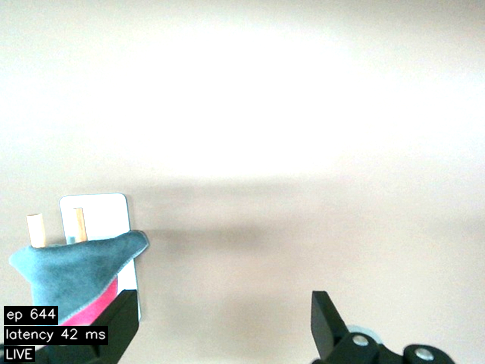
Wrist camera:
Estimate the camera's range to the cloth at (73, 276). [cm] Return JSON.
{"answer_cm": 39.3}
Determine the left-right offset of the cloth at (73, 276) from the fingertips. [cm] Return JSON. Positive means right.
{"right_cm": -22.2}
